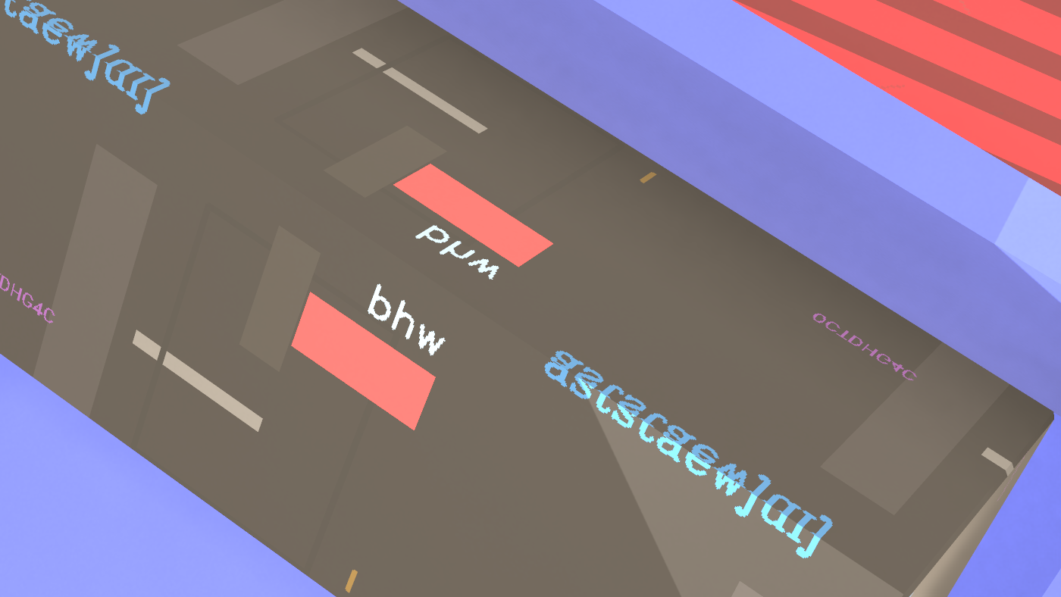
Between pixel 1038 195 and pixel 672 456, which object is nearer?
pixel 672 456

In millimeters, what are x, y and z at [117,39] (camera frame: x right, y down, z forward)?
(-73, -46, 404)

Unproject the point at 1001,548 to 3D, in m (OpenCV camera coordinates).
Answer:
(0.093, 0.049, 0.452)

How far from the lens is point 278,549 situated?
16.40 inches

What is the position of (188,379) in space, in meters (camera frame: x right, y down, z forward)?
(-0.062, 0.015, 0.413)

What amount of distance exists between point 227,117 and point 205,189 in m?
0.013

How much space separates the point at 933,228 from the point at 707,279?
1.65 inches

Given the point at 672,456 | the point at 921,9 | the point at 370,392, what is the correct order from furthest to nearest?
the point at 921,9, the point at 370,392, the point at 672,456

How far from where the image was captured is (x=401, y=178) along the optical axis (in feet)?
1.307

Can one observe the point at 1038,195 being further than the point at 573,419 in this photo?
Yes

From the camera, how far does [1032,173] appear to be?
47.8 centimetres

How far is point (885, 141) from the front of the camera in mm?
405

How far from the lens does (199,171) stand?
0.394m

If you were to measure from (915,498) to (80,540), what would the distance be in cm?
18.8

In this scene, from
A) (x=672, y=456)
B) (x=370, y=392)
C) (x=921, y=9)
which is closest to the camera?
(x=672, y=456)

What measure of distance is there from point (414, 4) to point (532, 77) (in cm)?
3.2

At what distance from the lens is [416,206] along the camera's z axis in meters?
0.393

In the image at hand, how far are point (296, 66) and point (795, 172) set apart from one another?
0.313ft

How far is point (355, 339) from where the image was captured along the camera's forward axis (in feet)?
1.278

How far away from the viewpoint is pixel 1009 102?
1.586 feet

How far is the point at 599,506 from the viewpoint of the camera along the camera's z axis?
14.79 inches

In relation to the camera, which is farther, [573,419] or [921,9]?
[921,9]
